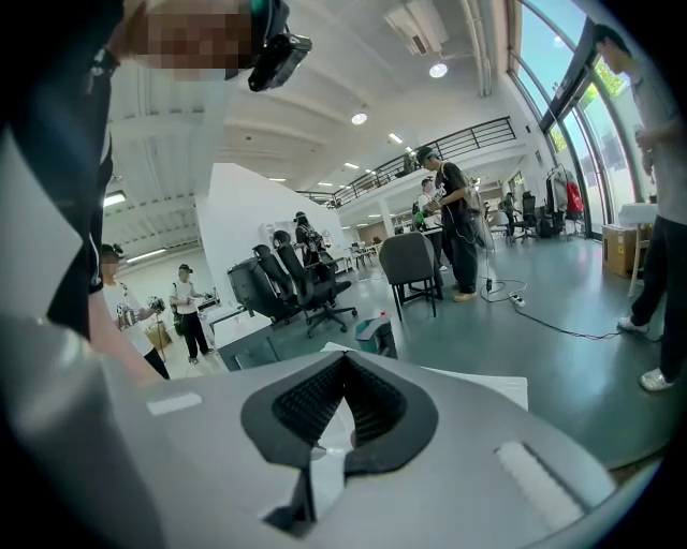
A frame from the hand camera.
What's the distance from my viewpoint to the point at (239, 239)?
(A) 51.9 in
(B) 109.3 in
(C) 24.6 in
(B)
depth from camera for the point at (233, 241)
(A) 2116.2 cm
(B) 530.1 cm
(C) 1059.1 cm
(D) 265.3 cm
(D)
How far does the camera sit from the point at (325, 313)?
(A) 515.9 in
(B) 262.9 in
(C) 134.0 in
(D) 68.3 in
(D)
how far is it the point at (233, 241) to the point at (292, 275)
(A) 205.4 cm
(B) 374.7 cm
(A)
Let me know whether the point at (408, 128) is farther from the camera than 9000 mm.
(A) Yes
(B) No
(B)
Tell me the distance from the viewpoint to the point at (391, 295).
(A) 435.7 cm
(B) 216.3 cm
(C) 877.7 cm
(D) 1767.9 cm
(B)
